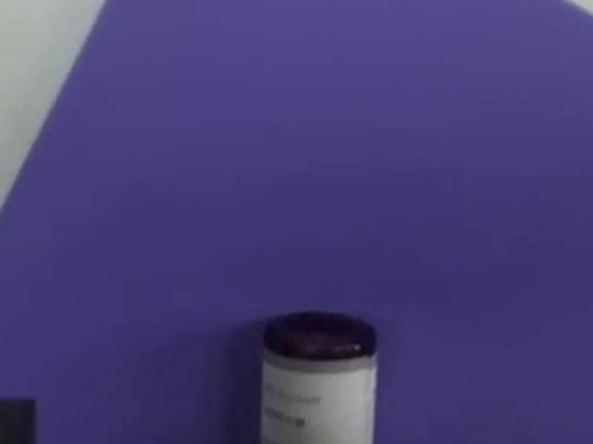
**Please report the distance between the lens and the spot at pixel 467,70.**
24.3 centimetres

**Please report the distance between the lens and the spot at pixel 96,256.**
24.6 centimetres

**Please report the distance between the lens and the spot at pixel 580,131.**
24.7 centimetres

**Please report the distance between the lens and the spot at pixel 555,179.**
24.9 centimetres

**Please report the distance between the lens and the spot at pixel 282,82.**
24.1 centimetres

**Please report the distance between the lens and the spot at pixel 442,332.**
25.5 centimetres

